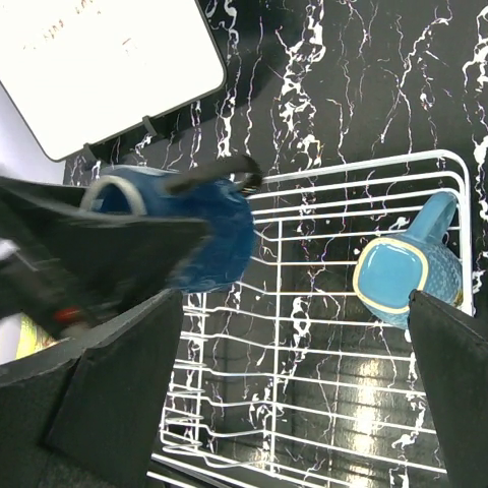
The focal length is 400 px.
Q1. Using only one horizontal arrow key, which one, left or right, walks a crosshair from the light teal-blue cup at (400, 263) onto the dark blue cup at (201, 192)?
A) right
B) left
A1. B)

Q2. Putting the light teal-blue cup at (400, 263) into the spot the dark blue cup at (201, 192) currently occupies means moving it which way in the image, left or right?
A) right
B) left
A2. B)

